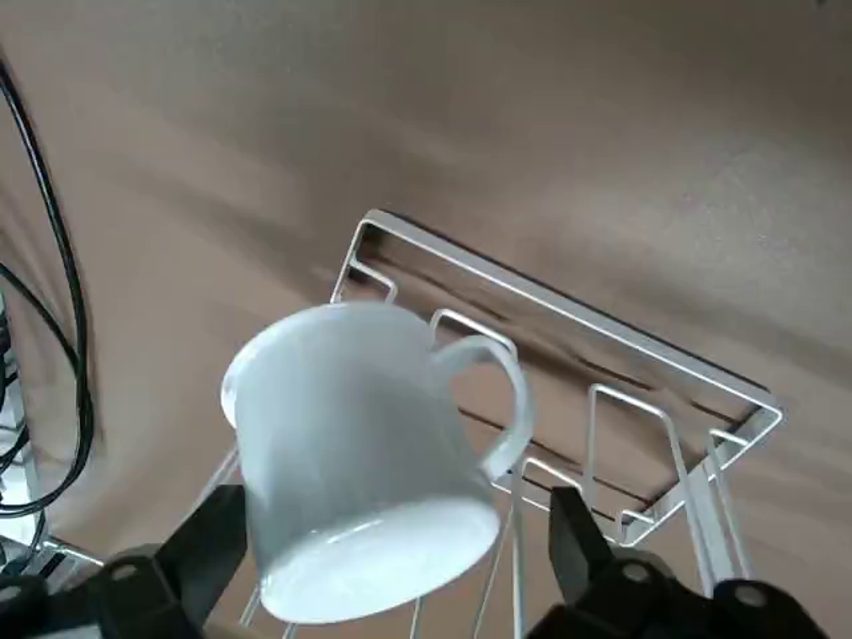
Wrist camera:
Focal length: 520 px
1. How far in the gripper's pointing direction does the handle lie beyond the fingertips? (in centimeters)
Approximately 1.8 cm
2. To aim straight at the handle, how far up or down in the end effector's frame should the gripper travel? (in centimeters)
Up 2.1 cm
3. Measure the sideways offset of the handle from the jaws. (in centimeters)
Right 3.9 cm
